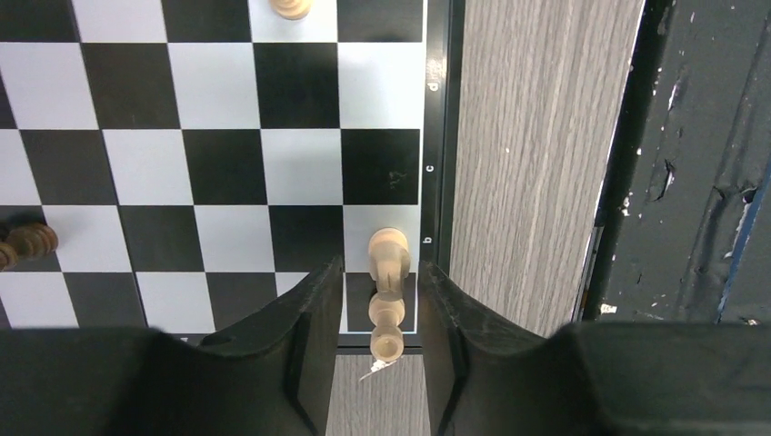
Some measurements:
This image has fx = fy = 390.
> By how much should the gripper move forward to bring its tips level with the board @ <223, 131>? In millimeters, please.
Approximately 45 millimeters.
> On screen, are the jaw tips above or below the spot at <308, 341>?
Above.
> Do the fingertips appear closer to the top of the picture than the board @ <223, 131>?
No.
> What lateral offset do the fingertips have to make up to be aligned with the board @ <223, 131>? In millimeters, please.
Left by 61 millimeters.
